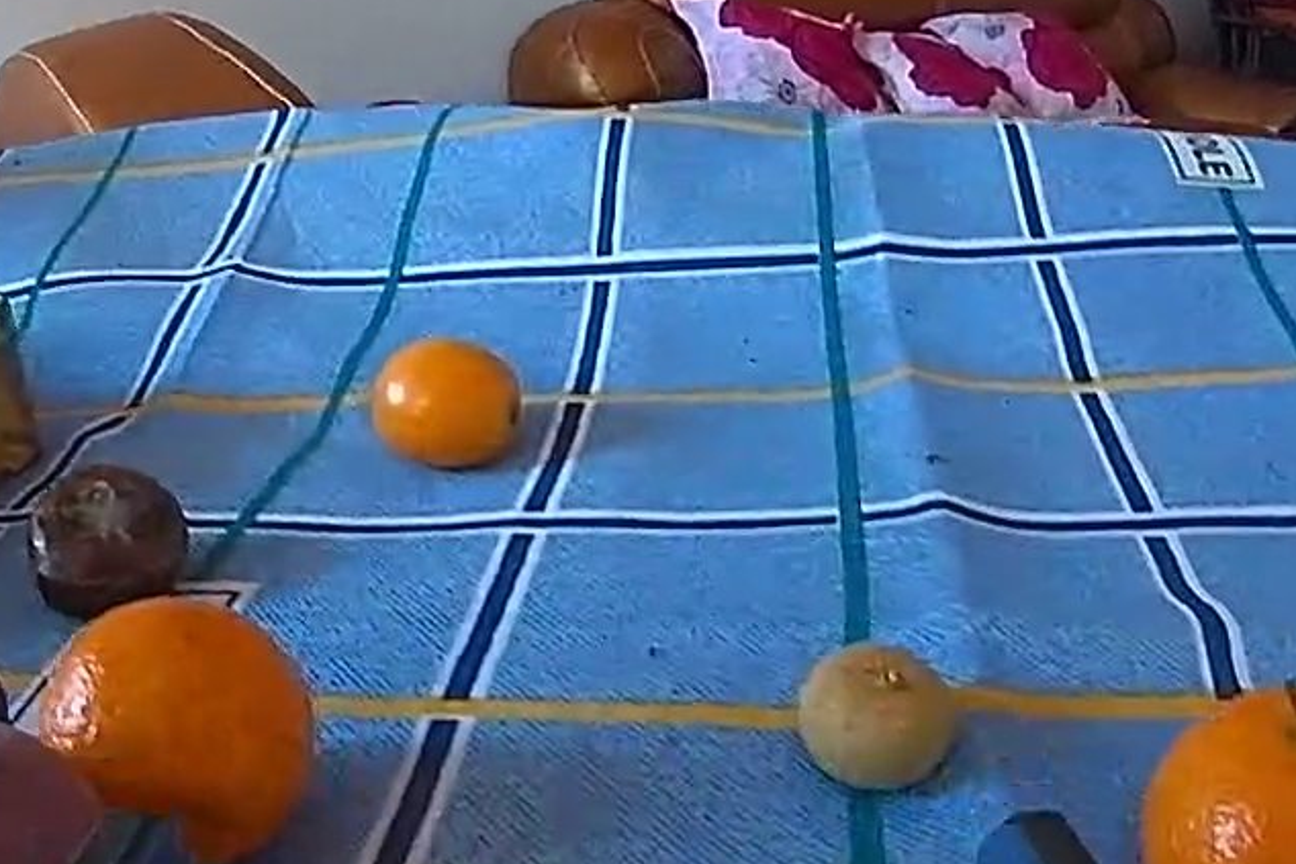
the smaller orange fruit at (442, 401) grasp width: 4 cm
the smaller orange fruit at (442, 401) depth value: 33 cm
